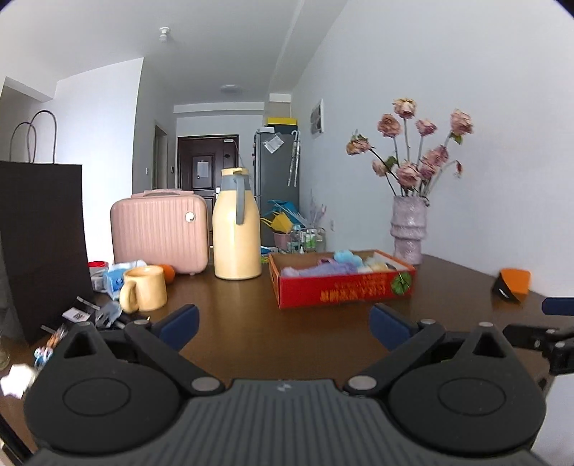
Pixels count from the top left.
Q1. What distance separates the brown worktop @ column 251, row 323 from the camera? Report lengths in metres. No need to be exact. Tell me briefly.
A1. 0.5 metres from the camera.

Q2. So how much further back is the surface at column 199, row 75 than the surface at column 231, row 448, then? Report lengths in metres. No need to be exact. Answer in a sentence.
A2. The surface at column 199, row 75 is 3.0 metres farther back.

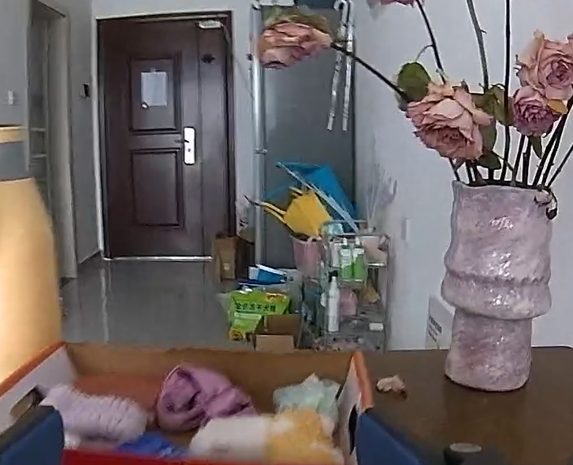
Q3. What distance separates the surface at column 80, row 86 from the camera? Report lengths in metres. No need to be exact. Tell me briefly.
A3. 4.4 metres from the camera.

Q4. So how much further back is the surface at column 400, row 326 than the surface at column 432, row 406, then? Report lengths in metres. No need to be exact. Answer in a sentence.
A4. The surface at column 400, row 326 is 1.4 metres farther back.

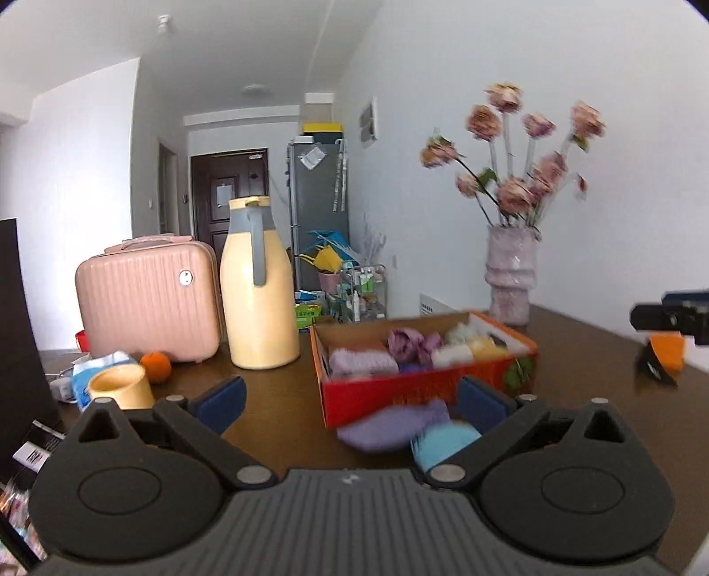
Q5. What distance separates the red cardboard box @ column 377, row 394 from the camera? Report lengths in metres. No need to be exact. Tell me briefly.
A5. 0.4 metres from the camera.

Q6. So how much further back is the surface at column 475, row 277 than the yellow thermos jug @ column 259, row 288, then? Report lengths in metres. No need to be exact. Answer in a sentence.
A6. The surface at column 475, row 277 is 0.7 metres farther back.

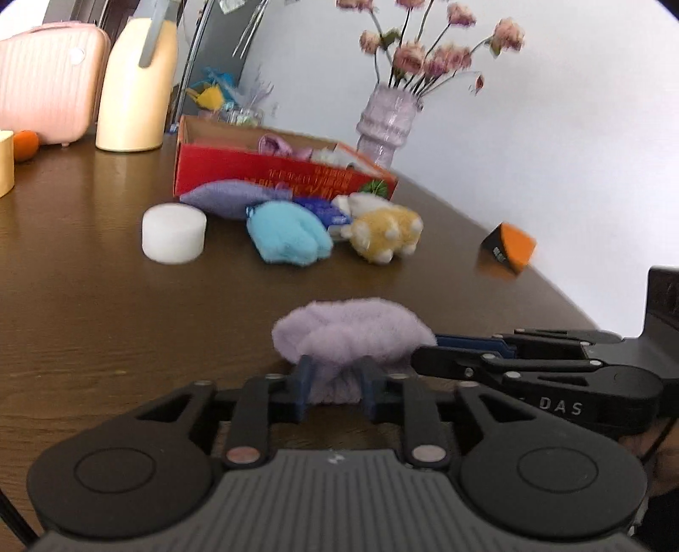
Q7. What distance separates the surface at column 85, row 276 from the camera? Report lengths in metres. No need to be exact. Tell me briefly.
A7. 0.2 metres from the camera.

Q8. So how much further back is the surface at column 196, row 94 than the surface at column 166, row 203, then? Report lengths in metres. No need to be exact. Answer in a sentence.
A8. The surface at column 196, row 94 is 1.9 metres farther back.

